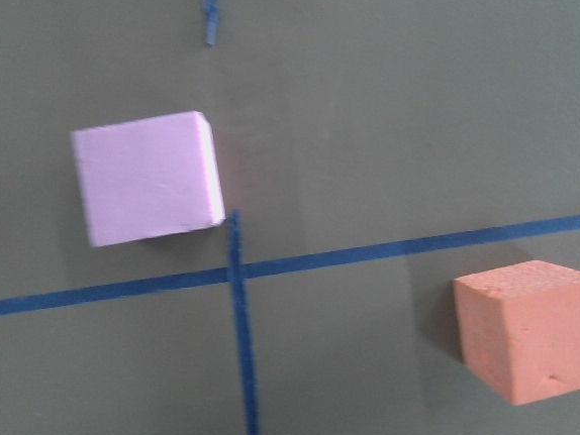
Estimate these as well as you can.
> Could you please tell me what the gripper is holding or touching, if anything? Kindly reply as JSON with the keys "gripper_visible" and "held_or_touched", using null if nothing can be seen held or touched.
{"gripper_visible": false, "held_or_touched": null}
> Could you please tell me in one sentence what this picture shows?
Two blocks rest on a grey surface marked with crossing lines, with the block on the right partly cut off by the edge of the picture.
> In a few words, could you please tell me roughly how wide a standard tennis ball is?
About 6.7 cm
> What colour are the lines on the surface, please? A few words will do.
Dark blue
> What is the distance between the camera and point (26, 152)?
~28.5 cm
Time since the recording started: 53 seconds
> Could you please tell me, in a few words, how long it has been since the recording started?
53 seconds
> Which is closest to the camera between the pink block located at (148, 178) and point (535, 249)?
the pink block located at (148, 178)
> Using depth, how far is the orange block located at (532, 327) from the pink block located at (148, 178)?
~22.0 cm
